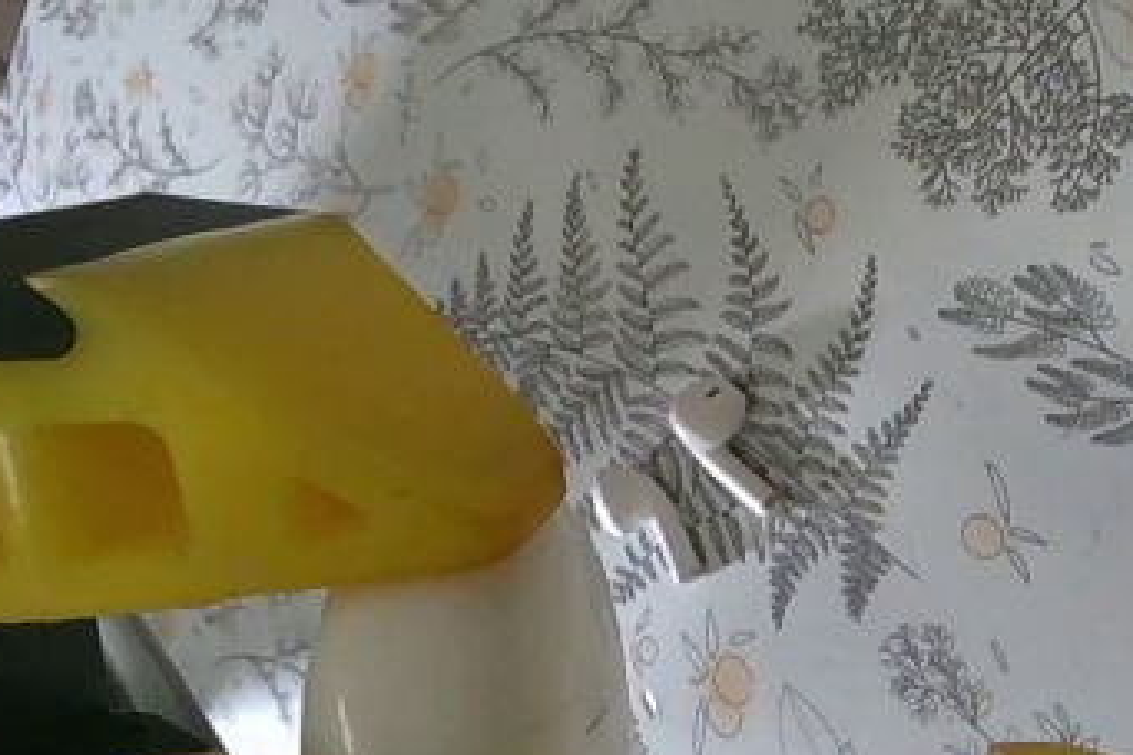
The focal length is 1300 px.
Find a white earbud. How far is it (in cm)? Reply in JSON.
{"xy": [634, 501], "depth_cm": 29.1}
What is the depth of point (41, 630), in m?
0.15
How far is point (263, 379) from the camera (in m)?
0.09
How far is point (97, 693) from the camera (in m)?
0.16
